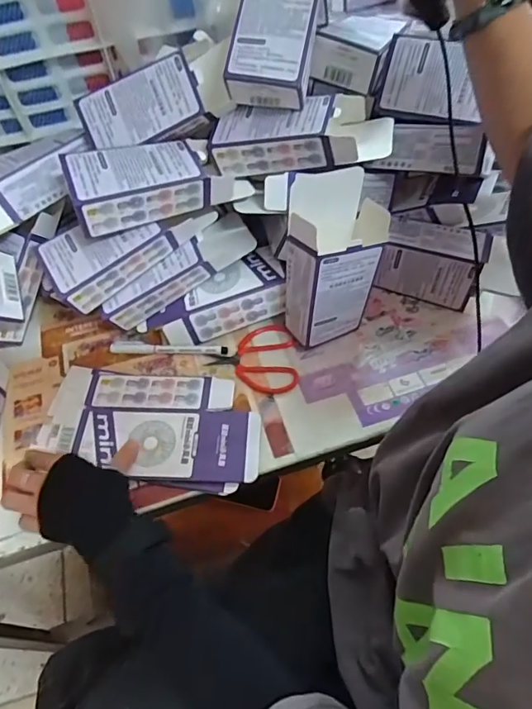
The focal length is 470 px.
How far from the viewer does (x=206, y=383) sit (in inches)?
21.06

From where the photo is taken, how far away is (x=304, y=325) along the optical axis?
0.53 meters

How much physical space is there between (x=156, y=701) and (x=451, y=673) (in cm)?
32.9

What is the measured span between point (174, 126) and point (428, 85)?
275 mm

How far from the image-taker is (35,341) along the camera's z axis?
1.934 ft

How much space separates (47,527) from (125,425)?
0.13 metres

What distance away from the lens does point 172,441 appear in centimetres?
49.3

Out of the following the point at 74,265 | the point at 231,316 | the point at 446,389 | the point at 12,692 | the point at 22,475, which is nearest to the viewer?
the point at 446,389

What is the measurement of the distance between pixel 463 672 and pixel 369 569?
0.779ft

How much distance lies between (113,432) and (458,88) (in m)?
0.51

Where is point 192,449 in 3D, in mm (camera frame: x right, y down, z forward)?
(-75, 98, 488)

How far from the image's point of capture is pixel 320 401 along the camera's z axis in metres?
0.52

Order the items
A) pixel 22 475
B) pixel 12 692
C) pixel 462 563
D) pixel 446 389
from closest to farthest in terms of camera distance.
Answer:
1. pixel 462 563
2. pixel 446 389
3. pixel 22 475
4. pixel 12 692

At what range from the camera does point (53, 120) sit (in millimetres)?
617

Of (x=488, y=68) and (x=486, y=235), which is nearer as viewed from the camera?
(x=488, y=68)

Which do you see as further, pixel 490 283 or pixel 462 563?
pixel 490 283

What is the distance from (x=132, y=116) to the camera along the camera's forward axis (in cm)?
50.8

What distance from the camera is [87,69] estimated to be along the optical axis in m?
0.57

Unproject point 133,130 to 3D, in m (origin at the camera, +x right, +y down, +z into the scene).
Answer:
(-0.142, -0.241, 0.509)

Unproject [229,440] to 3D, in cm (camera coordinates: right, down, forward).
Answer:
(-3.8, 9.0, 49.3)

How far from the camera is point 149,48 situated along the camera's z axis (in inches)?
22.32

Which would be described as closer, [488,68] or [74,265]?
[488,68]

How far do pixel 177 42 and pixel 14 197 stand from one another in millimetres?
265
